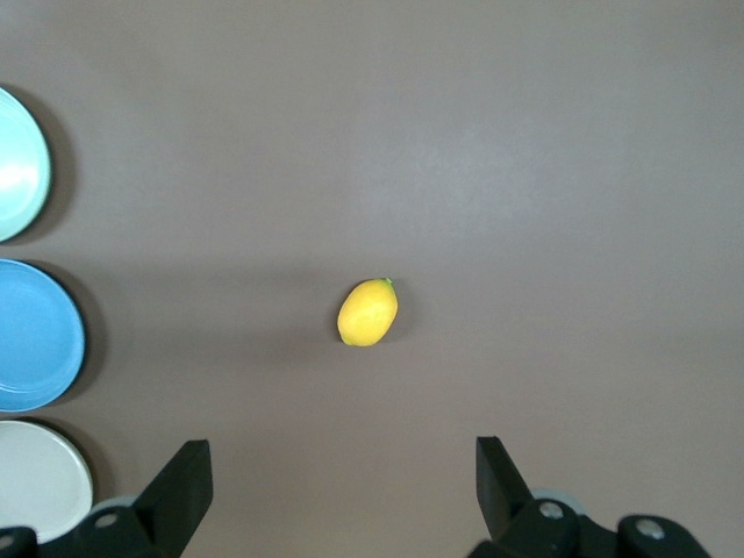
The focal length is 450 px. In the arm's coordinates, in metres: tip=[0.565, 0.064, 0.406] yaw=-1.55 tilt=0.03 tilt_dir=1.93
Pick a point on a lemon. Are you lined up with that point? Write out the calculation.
Lemon: pixel (367, 313)
Spot straight below the gripper: (372, 292)
Error right in the image ≈ -0.005 m
Error up in the image ≈ -0.024 m
Image right, in the arm's axes = (cos(yaw), sin(yaw)) = (cos(-1.55), sin(-1.55)) = (0.021, -1.000)
Image up, in the arm's axes = (-sin(yaw), cos(yaw)) = (1.000, 0.021)
Move = error right × image right + error up × image up = -0.005 × (0.021, -1.000) + (-0.024) × (1.000, 0.021) = (-0.024, 0.004) m
Target = tip + move = (0.565, 0.064) + (-0.024, 0.004) = (0.541, 0.068) m
Distance to move = √((-0.024)² + 0.004²) = 0.024 m
Lined up (within 0.02 m)? 0.024 ≥ 0.02, so no
